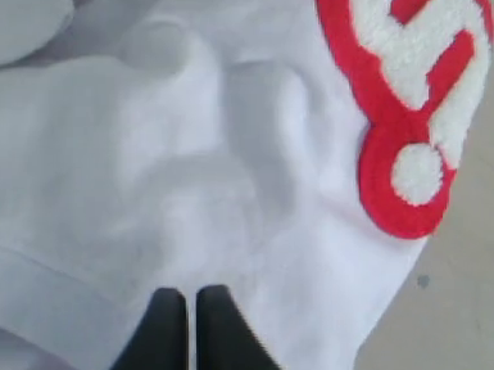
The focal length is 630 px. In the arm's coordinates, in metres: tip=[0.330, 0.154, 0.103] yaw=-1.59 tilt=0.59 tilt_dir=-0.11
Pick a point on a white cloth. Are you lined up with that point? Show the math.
White cloth: at (175, 144)
Spot straight below the gripper: (172, 325)
Error right in the image ≈ -0.005 m
Error up in the image ≈ 0.047 m
Image right, in the arm's axes = (cos(yaw), sin(yaw)) = (cos(-1.59), sin(-1.59)) = (-0.019, -1.000)
Image up, in the arm's axes = (-sin(yaw), cos(yaw)) = (1.000, -0.019)
Move = error right · image right + error up · image up = -0.005 · (-0.019, -1.000) + 0.047 · (1.000, -0.019) = (0.047, 0.004) m
Target = tip + move = (0.330, 0.154) + (0.047, 0.004) = (0.377, 0.158) m
Distance to move = √(0.047² + 0.004²) = 0.047 m
Lined up (within 0.02 m)? 0.047 ≥ 0.02, so no
